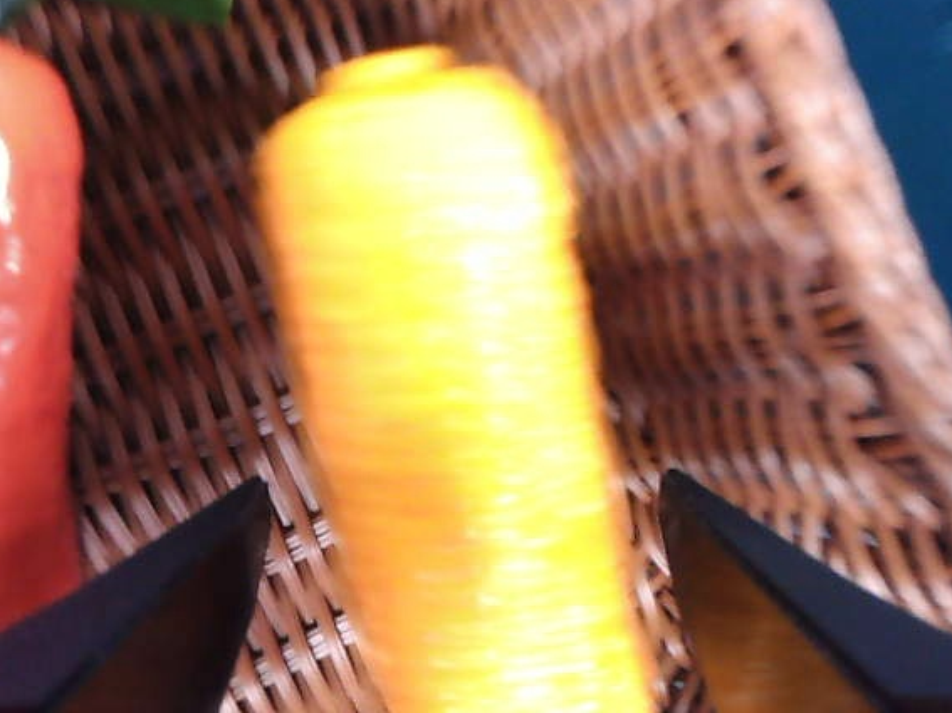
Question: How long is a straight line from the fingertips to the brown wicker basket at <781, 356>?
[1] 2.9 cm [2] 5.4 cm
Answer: 2

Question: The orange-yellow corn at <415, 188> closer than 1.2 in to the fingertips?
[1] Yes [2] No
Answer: 2

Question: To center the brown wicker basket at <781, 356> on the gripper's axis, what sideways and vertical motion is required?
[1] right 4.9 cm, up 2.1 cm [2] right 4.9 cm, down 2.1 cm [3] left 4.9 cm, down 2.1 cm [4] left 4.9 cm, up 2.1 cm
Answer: 1

